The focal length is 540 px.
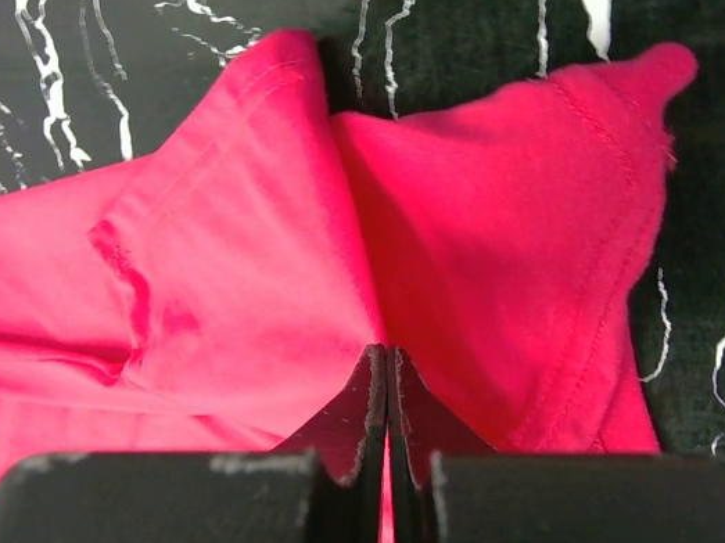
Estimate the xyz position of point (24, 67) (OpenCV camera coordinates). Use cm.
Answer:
(-16.2, -9.8, 26.9)

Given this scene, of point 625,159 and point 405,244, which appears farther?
point 405,244

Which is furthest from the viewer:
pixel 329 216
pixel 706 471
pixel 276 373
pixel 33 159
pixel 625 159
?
pixel 33 159

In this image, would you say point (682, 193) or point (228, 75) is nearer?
point (682, 193)

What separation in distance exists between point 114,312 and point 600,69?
0.24 m

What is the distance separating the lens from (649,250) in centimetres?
14.0

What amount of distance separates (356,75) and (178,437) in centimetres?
20.1

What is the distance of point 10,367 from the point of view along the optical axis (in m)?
0.34

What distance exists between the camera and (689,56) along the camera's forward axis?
0.422ft

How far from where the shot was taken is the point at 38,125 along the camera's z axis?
0.912 ft

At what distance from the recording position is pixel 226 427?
25.3 centimetres

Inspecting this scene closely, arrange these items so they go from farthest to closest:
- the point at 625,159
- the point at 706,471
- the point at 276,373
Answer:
the point at 276,373
the point at 625,159
the point at 706,471

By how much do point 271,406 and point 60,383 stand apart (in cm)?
16.4

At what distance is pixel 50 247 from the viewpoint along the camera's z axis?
0.29 m

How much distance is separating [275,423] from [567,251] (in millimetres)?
139

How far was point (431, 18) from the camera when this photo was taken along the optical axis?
164 mm

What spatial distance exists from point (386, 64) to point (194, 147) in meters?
0.08

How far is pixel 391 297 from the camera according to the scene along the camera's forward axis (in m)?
0.17

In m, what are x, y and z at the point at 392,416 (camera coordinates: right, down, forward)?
(0.005, 0.026, 0.095)

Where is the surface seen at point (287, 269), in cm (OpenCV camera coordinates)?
(-2.6, -0.1, 19.2)

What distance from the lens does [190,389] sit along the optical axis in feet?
0.80

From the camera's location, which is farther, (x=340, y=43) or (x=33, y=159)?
(x=33, y=159)

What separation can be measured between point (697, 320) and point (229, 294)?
16.4 cm
